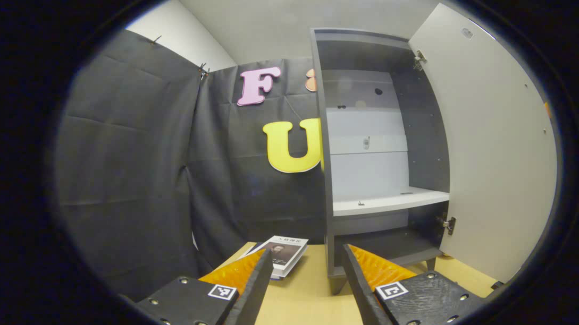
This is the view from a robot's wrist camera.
Point [423, 147] and the dark grey cabinet located at [424, 149] sit about 8 mm from each other.
The range from the camera to the dark grey cabinet located at [424, 149] is 500 mm.
The camera's distance to point [365, 180] comes out to 661 mm.
In this image, the depth of point [424, 157] is roughly 498 mm.
Relative to the camera, point [211, 194] sits at a depth of 978 mm.
Depth comparison of point [312, 39] and point [406, 92]: the farther is point [406, 92].
From the viewpoint of this photo, point [423, 147] is 503 mm away.
